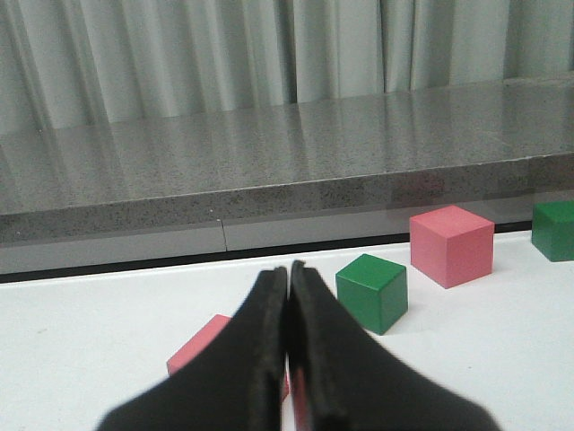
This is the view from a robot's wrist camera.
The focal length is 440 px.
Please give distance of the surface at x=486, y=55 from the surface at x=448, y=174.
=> ~75.4 centimetres
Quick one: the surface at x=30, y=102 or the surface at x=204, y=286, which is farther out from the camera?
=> the surface at x=30, y=102
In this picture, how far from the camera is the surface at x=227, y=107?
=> ~116.3 centimetres
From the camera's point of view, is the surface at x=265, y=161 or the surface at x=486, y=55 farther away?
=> the surface at x=486, y=55
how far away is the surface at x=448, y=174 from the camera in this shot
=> ~52.4 centimetres
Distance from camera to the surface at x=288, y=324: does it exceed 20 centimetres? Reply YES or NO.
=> NO
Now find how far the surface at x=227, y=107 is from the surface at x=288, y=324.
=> ~109.8 centimetres
